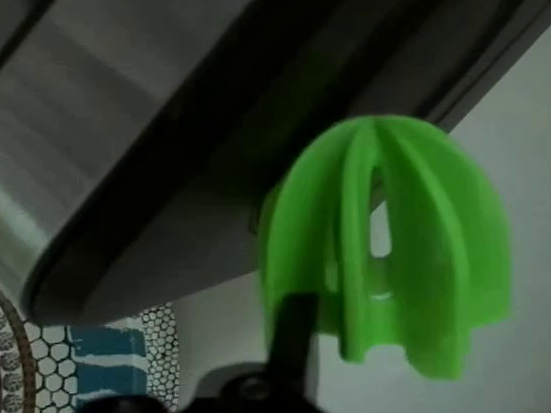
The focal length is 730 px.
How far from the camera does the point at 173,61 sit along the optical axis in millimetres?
121

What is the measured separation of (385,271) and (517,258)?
42.9 centimetres

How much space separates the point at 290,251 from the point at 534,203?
1.480 ft

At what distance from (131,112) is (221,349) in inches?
16.56

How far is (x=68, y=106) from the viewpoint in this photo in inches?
4.99

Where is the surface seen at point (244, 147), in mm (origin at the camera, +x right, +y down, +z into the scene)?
(-6, -11, 141)

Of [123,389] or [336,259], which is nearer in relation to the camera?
[336,259]

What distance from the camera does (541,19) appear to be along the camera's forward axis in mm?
289

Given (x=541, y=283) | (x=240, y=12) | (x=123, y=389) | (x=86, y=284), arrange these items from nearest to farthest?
(x=240, y=12) → (x=86, y=284) → (x=123, y=389) → (x=541, y=283)

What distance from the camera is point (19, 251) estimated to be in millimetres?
133

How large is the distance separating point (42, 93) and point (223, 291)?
16.12 inches

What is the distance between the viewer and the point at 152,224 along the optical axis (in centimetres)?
13.8

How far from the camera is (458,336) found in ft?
0.471

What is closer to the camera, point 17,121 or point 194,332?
point 17,121

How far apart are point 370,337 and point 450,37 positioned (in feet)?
0.279

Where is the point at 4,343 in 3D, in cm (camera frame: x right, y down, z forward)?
(-15.9, 8.2, 45.5)

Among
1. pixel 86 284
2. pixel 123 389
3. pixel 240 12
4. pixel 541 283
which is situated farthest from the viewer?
pixel 541 283

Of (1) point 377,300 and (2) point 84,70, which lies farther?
(1) point 377,300

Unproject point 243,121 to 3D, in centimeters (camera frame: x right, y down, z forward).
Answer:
(-0.5, -1.5, 13.2)

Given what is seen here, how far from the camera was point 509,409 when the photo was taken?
0.536m

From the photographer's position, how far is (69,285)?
13.8cm

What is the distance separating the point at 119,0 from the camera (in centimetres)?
12.3
